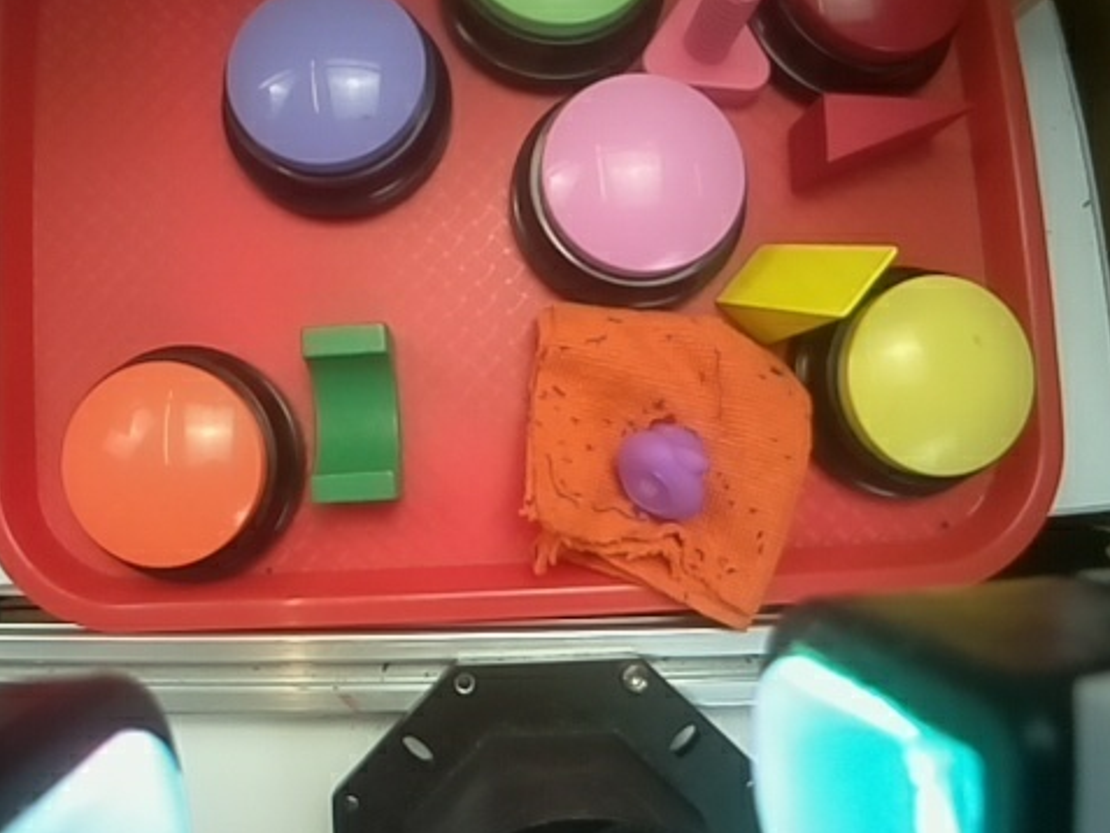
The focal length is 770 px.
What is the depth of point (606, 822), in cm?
19.4
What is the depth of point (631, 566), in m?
0.272
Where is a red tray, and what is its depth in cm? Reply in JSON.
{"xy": [101, 229], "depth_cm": 29.1}
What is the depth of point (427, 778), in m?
0.265
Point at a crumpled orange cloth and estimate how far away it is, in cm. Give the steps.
Pixel: (727, 403)
Endpoints: (523, 455), (806, 479)
Span in the image = sqrt((806 - 523)**2 + (479 - 455)**2) = 284 px
Physical span ~ 10.0 cm
Distance from the camera = focal length * physical span / span in the image = 770 * 10.0 / 284 = 27.1 cm
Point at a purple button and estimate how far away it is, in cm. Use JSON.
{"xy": [333, 75], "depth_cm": 26.1}
